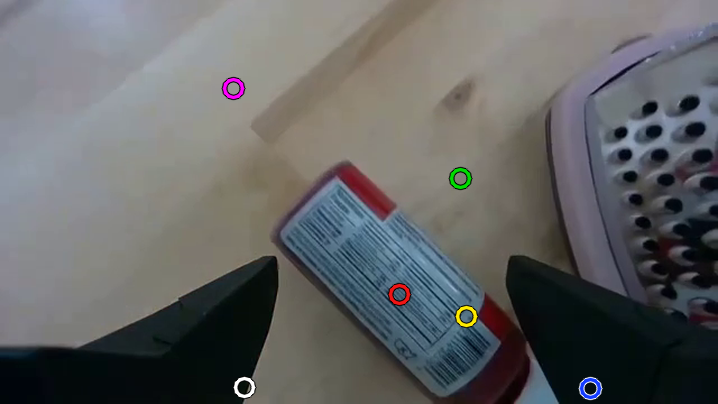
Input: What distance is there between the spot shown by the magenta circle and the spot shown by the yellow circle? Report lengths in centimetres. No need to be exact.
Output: Roughly 11 centimetres.
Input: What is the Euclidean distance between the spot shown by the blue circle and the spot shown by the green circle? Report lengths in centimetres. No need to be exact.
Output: Approximately 8 centimetres.
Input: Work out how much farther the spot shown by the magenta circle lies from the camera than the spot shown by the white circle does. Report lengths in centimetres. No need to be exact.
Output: Approximately 5 centimetres.
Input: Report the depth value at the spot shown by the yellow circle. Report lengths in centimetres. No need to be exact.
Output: The depth is 10 centimetres.
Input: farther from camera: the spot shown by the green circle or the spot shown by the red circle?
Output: The spot shown by the green circle sits farther back.
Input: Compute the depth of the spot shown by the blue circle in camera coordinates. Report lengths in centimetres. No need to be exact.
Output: It's roughly 7 centimetres from the lens.
